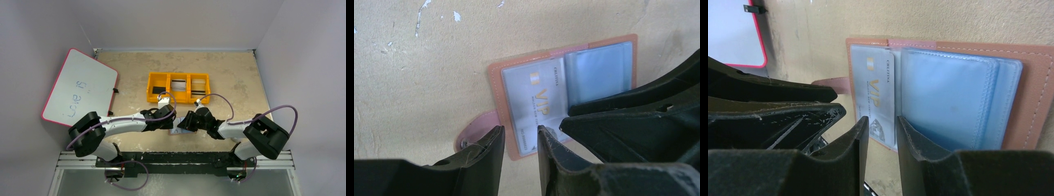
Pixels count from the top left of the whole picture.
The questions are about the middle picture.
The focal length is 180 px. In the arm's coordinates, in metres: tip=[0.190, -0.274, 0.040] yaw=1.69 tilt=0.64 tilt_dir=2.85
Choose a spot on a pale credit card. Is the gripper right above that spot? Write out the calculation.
Pale credit card: at (533, 102)
Going straight down, the gripper lands at: (513, 117)
Gap right in the picture ≈ 0.021 m
Gap up in the picture ≈ 0.015 m
Picture right, in the arm's axes = (cos(yaw), sin(yaw)) = (cos(1.69), sin(1.69)) = (-0.119, 0.993)
Picture up, in the arm's axes = (-sin(yaw), cos(yaw)) = (-0.993, -0.119)
Move = gap right * picture right + gap up * picture up = 0.021 * (-0.119, 0.993) + 0.015 * (-0.993, -0.119) = (-0.017, 0.019) m
New position = tip + move = (0.190, -0.274) + (-0.017, 0.019) = (0.173, -0.255) m
Length of the move = sqrt((-0.017)^2 + 0.019^2) = 0.025 m
Lined up (within 0.02 m)? 0.025 >= 0.02, so no
